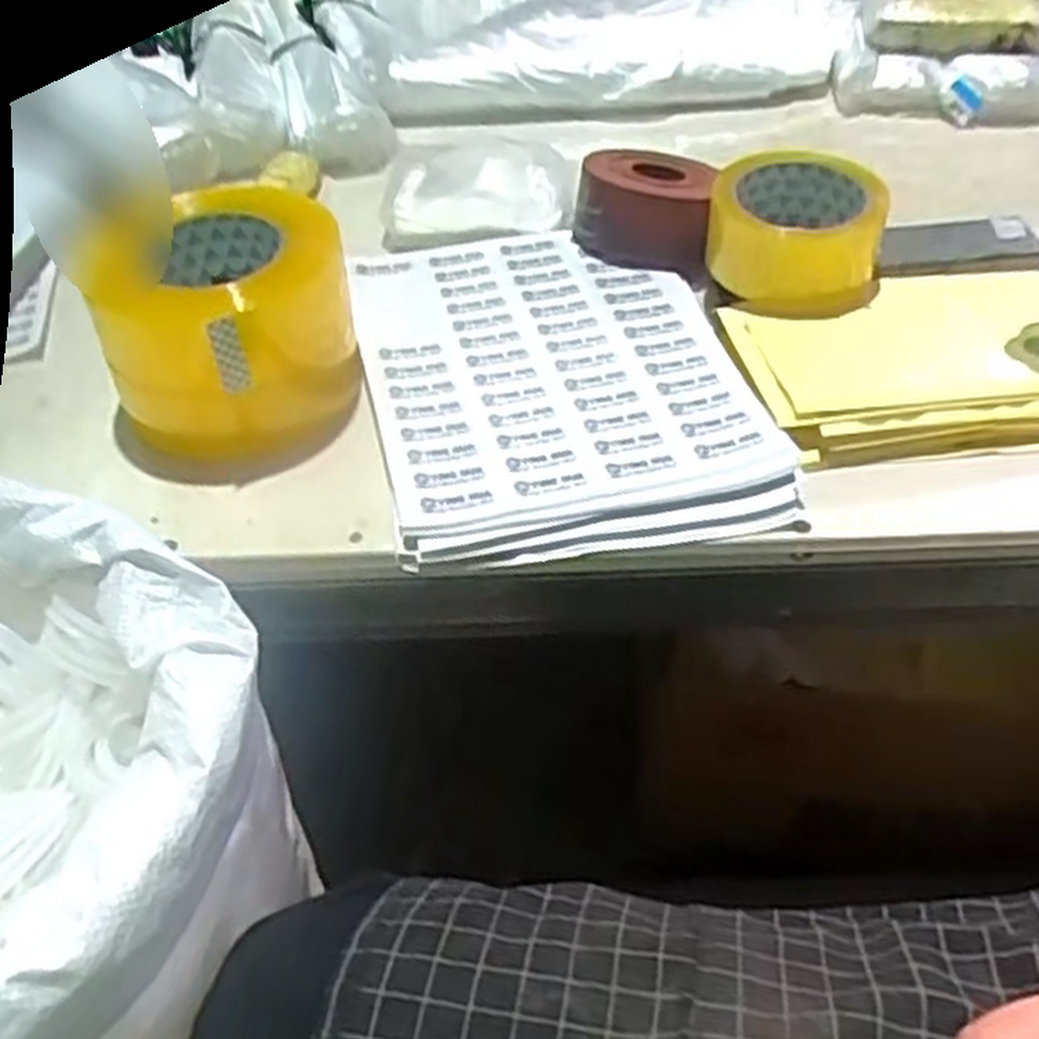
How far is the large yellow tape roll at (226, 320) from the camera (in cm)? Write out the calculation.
Edge pixels: (75, 282), (348, 284)
Real size ≈ 15.4 cm
Apparent size = √((348 − 75)² + (284 − 282)²) = 273 px
Focal length ≈ 1050 px
Depth = focal length × real size ÷ apparent size = 1050 × 15.4 ÷ 273 = 59.2 cm
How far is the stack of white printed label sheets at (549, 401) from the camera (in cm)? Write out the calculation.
Edge pixels: (392, 499), (793, 441)
Real size ≈ 23.7 cm
Apparent size = √((793 − 392)² + (499 − 441)²) = 405 px
Depth = focal length × real size ÷ apparent size = 1050 × 23.7 ÷ 405 = 61.4 cm
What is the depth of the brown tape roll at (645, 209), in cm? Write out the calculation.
Edge pixels: (575, 206), (708, 226)
Real size ≈ 8.9 cm
Apparent size = √((708 − 575)² + (226 − 206)²) = 134 px
Depth = focal length × real size ÷ apparent size = 1050 × 8.9 ÷ 134 = 69.7 cm
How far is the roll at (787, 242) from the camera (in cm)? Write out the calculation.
Edge pixels: (707, 224), (886, 224)
Real size ≈ 11.1 cm
Apparent size = 886 − 707 = 179 px
Depth = focal length × real size ÷ apparent size = 1050 × 11.1 ÷ 179 = 65.1 cm
